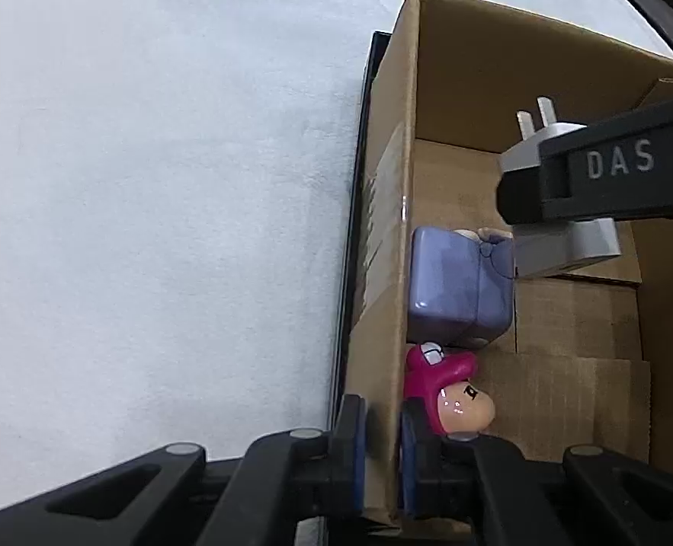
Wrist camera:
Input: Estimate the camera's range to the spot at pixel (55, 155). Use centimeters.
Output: ~25.2 cm.
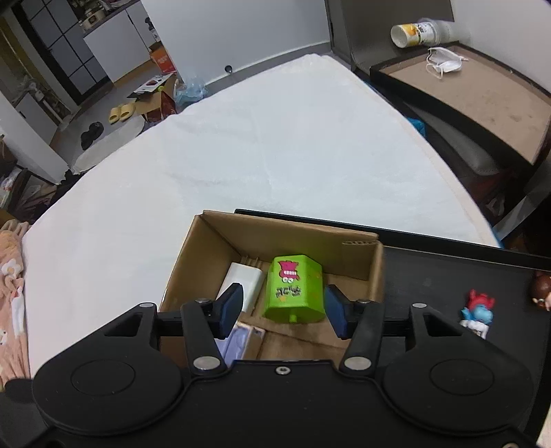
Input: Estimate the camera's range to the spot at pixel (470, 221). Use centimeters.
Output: ~23.5 cm.
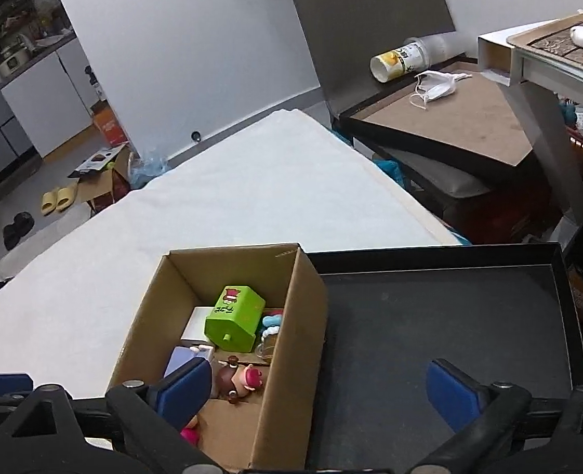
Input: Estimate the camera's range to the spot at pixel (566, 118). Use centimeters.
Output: ~34.2 cm.
